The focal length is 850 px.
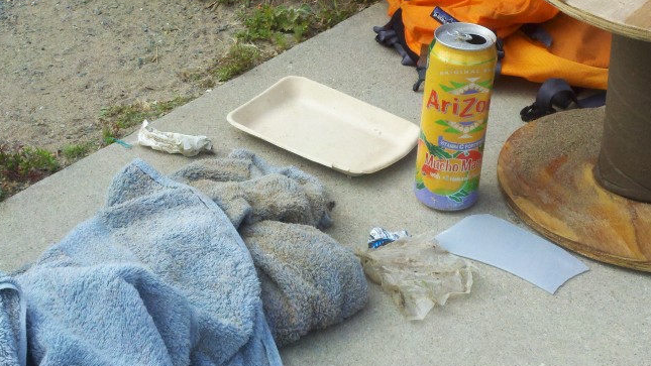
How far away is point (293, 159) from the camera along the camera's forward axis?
2951 mm

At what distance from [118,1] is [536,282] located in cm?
262

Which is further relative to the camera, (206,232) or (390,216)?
(390,216)

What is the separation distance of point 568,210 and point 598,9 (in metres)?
0.69

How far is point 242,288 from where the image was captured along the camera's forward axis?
2.11m

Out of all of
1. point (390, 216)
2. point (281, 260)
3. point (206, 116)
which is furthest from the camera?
point (206, 116)

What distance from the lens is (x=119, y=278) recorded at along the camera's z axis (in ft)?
6.34

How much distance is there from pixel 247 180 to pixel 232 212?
24 cm

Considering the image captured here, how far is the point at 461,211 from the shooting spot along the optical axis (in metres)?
2.70

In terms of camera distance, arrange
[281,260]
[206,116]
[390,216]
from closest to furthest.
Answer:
[281,260]
[390,216]
[206,116]

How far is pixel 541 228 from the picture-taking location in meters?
2.55

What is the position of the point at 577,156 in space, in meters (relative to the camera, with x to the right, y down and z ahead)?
(0.84, -0.09, 2.84)

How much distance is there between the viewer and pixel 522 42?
3319 millimetres

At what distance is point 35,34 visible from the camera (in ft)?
12.6

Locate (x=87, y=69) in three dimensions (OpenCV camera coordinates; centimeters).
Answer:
(-101, -48, 360)

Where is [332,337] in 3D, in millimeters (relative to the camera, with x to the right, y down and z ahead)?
(18, 404, 2216)

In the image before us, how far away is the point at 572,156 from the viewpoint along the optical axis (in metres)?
2.84

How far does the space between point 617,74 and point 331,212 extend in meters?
0.95

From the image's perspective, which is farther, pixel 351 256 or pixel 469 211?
pixel 469 211

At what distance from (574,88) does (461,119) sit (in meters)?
1.02

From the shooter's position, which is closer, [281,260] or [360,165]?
[281,260]

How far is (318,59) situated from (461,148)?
122 cm

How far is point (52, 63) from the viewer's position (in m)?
3.64
